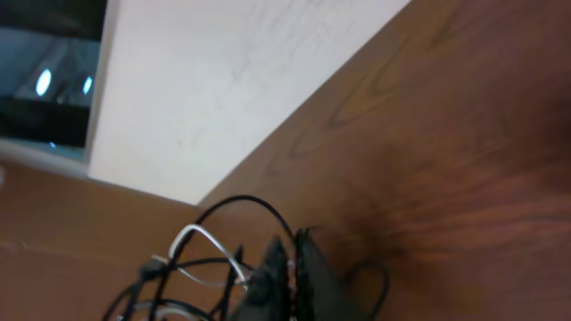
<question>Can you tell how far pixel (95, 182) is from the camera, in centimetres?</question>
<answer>88.5 cm.</answer>
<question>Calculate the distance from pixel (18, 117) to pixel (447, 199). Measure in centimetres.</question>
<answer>97.0 cm.</answer>
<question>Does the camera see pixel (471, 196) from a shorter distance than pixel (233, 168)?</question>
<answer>Yes.</answer>
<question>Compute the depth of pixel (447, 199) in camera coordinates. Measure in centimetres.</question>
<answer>27.2 cm.</answer>
